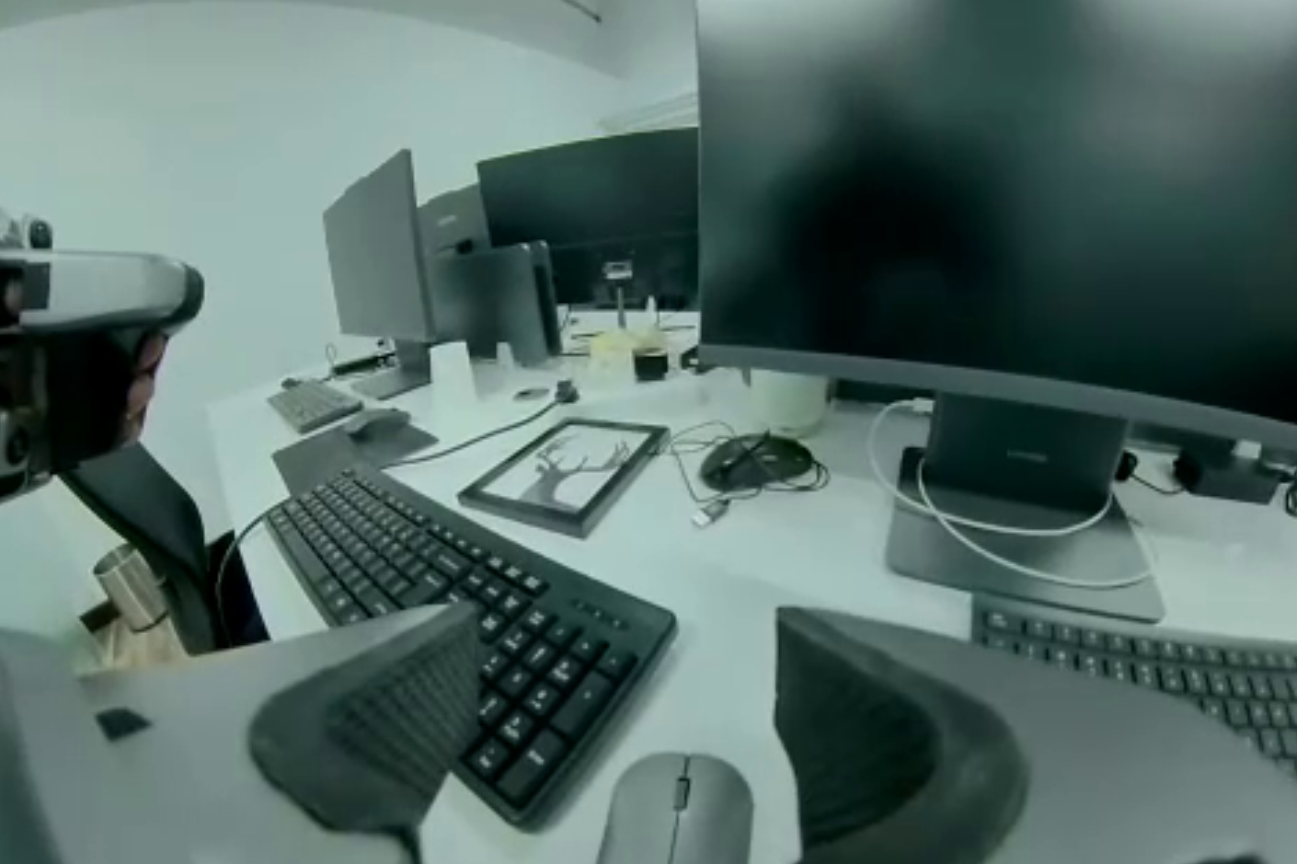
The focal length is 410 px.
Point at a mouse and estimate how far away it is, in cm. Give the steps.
Pixel: (757, 459)
Opposite edges: (699, 474), (807, 449)
Span in pixels = sqrt((807 - 699)^2 + (474 - 449)^2) = 111 px
True span ≈ 10.6 cm
Depth = focal length * true span / span in pixels = 410 * 10.6 / 111 = 39.2 cm
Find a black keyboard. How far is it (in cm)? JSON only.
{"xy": [567, 647], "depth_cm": 21.2}
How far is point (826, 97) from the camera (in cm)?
23.3
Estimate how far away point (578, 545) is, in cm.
32.8
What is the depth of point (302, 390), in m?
0.867
